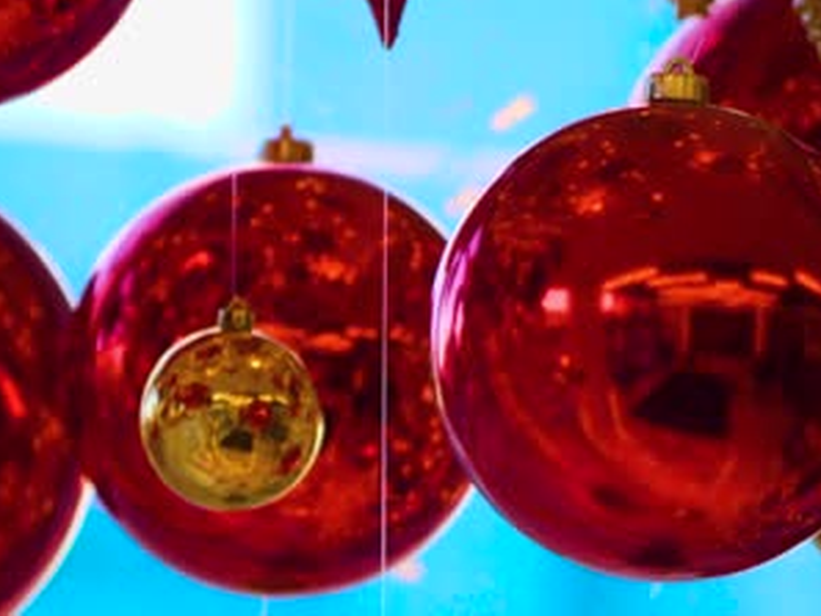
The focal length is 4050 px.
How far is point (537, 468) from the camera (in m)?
1.56
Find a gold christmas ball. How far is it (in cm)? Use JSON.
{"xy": [230, 415], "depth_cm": 198.8}
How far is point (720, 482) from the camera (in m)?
1.55
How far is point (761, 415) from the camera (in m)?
1.54
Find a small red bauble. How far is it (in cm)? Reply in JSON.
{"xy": [670, 341], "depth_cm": 153.5}
